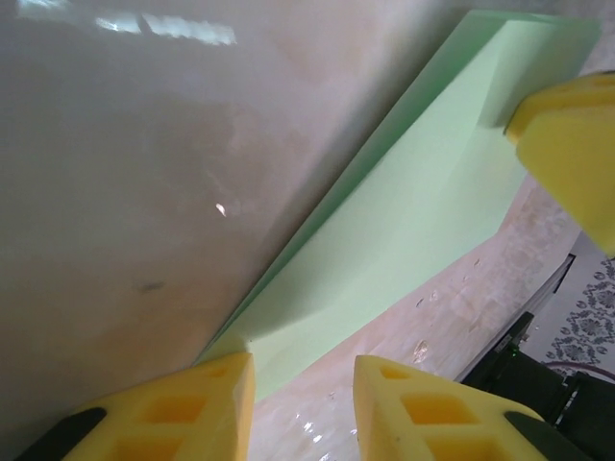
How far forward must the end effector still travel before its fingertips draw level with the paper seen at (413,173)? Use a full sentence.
The remaining forward travel before the fingers are even with the paper is 2.5 centimeters.
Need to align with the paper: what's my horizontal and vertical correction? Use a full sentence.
For the TCP to aim directly at the paper, the required in-plane correction is 2.8 centimeters to the right and 4.3 centimeters up.
